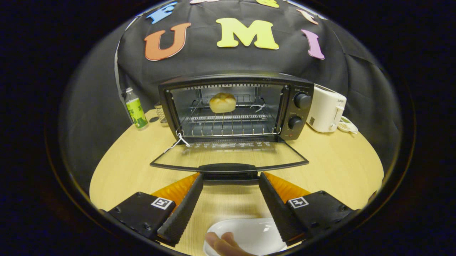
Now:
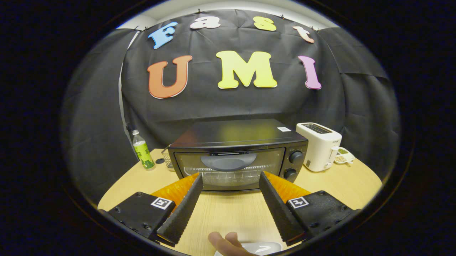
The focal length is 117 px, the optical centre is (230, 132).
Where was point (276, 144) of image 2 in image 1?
[279, 80]
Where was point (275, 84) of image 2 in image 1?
[276, 47]
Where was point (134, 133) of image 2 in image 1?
[128, 90]
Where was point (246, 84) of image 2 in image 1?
[246, 44]
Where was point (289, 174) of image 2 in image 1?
[294, 121]
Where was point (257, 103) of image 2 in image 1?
[258, 62]
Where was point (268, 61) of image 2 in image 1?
[270, 28]
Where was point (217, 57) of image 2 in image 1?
[217, 23]
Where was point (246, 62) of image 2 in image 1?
[247, 27]
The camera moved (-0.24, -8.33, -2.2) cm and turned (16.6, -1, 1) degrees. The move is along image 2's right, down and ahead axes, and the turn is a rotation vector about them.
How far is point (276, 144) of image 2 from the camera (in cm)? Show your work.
Same point in image 1: (279, 80)
Lens distortion: too large to triangulate
Estimated depth ~ 22.0 cm
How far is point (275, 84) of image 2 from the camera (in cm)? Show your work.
Same point in image 1: (276, 47)
Lens distortion: too large to triangulate
Estimated depth ~ 58.7 cm
